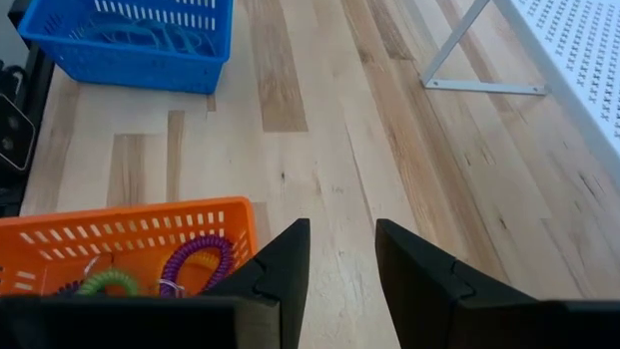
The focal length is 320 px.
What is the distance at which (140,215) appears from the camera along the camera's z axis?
203 mm

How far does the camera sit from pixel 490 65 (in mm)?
474

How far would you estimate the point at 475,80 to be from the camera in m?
0.448

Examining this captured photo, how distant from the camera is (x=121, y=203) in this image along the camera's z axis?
0.256m

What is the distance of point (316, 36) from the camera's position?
0.413 m

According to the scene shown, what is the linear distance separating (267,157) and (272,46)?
0.508 feet

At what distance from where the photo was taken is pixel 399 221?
30.8cm

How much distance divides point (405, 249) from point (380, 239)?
0.017m

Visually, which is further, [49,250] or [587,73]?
[587,73]

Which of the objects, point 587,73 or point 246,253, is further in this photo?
point 587,73

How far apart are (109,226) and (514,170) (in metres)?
0.410

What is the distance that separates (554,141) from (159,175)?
47.7 centimetres

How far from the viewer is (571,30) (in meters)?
0.280

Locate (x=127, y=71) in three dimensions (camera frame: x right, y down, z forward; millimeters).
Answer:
(-160, -90, 284)

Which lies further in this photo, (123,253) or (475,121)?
(475,121)

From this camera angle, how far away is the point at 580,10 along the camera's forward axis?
30.3 cm

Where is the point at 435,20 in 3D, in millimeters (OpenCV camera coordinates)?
(194, -238, 497)

